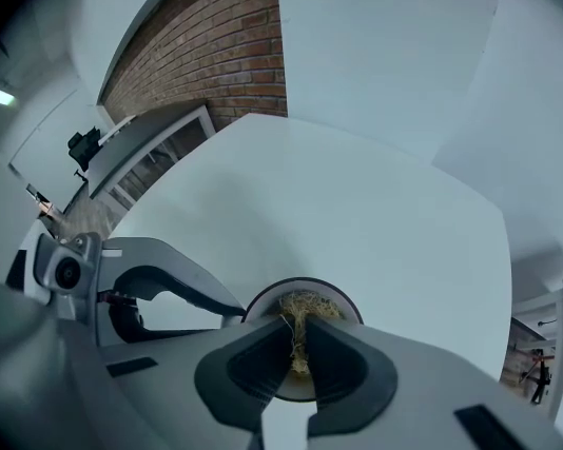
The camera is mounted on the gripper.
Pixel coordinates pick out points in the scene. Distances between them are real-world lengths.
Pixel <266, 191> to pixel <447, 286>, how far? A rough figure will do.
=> Roughly 13 inches in a straight line.
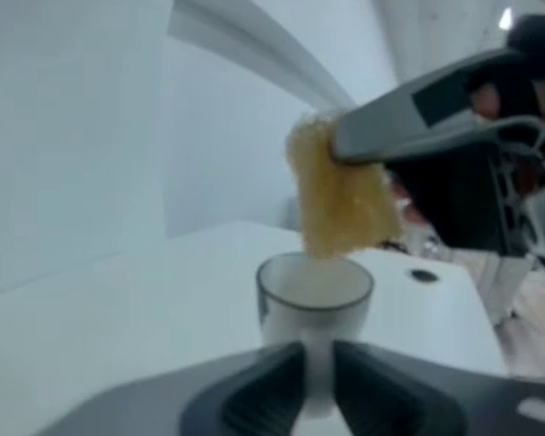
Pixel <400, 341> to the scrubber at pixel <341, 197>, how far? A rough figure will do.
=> Roughly 7 inches in a straight line.
